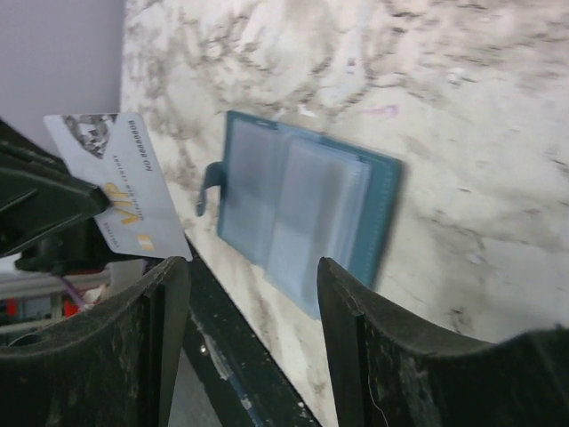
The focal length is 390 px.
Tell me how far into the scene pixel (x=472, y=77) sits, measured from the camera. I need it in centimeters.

15.4

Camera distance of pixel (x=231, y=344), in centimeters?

34.4

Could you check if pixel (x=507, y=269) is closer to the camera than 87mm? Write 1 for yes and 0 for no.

0

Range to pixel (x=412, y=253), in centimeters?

18.2

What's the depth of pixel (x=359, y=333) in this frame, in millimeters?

81

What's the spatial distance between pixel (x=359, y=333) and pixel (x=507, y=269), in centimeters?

9.4

